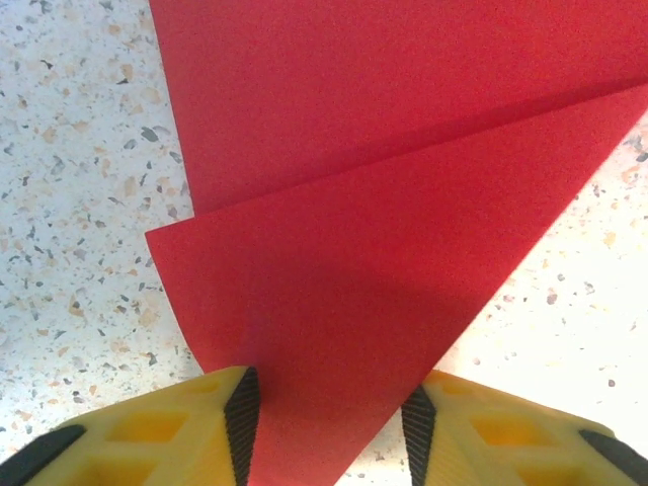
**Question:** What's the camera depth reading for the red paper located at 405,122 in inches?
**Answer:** 3.8 in

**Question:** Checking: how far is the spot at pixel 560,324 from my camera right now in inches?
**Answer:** 4.0 in

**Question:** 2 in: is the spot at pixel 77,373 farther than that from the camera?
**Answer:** yes

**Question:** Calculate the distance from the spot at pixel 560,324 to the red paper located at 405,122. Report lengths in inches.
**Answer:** 2.6 in

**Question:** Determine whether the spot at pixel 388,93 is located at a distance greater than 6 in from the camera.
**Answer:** no

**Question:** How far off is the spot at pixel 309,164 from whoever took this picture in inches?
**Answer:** 4.0 in

